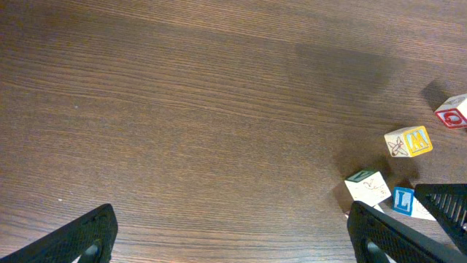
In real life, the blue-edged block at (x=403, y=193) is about 0.03 m long.
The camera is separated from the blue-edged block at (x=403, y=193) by 0.28 m.
